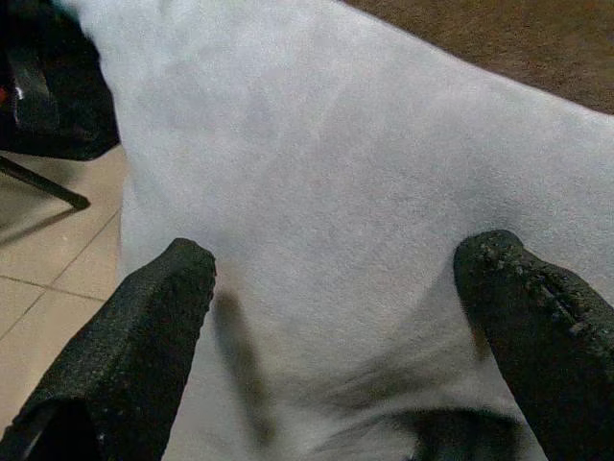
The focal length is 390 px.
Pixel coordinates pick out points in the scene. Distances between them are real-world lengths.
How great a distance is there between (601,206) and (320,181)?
7.4 cm

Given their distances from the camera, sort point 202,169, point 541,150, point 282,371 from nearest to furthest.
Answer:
1. point 541,150
2. point 282,371
3. point 202,169

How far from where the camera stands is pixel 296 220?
11.2cm

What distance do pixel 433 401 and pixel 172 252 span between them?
0.083m

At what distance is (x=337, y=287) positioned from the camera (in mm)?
109

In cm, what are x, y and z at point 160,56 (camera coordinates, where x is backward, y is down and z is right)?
(-16.3, -7.2, -6.1)

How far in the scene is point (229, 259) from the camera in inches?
4.85

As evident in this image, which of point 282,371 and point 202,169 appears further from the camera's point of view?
point 202,169

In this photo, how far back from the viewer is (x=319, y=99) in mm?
130

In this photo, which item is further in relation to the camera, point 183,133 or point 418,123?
point 183,133

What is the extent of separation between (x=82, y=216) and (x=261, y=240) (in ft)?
2.911

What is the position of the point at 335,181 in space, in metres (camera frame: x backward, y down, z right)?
(-0.108, -0.012, 0.008)

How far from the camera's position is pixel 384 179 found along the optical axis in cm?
10.4

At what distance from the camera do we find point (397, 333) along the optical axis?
10.7 centimetres

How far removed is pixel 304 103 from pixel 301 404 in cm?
9.9

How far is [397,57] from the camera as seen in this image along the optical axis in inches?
4.24

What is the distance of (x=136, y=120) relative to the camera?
16.1 cm

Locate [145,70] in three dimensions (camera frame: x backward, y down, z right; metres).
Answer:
(-0.165, -0.066, -0.069)

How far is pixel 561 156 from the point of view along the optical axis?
9.7 centimetres

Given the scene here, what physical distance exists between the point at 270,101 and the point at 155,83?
57mm

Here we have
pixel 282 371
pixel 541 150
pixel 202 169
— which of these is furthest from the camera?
pixel 202 169

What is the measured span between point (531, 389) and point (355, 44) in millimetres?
96
